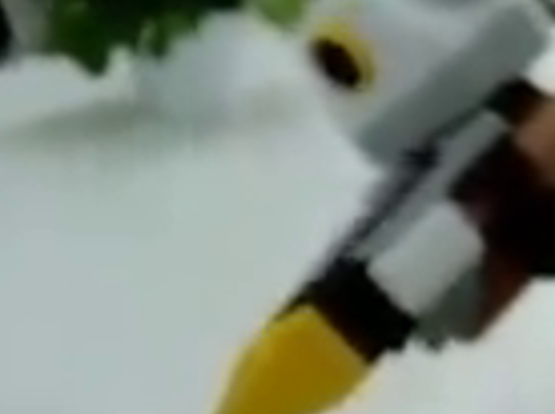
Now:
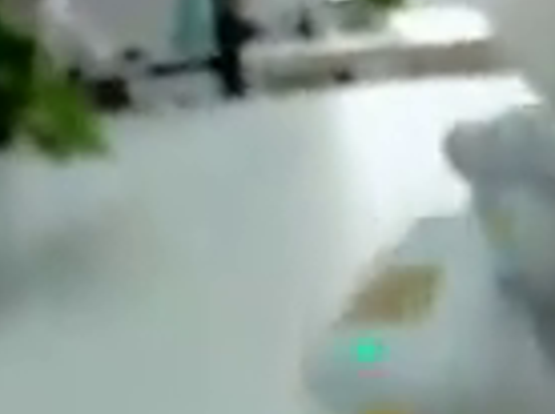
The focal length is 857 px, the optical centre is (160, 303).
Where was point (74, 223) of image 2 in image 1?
[285, 84]
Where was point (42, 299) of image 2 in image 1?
[242, 137]
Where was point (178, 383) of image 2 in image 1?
[318, 204]
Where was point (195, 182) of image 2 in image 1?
hidden
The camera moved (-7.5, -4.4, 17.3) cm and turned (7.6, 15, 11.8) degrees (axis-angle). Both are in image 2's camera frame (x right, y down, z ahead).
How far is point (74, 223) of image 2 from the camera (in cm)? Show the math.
Match in image 1: (285, 84)
Lens distortion: too large to triangulate
Depth by eye ≈ 99.5 cm
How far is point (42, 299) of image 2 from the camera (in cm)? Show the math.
Match in image 1: (242, 137)
Lens distortion: small
With the camera's turn undone = (242, 137) rotated by (-7.6, -15, -11.8) degrees = (-6, 261)
Disparity in x = -6 − 42 = -48 px
Pixels from centre = -6 − 160 = -166 px
Depth = (focal length × move right − pixels from centre × move ahead) / disparity = (857 × (-7.5) − (-166) × 17.3) / (-48) = (-6427.5 − (-2871.8)) / (-48) = -3555.7 / (-48) = 74.1 cm
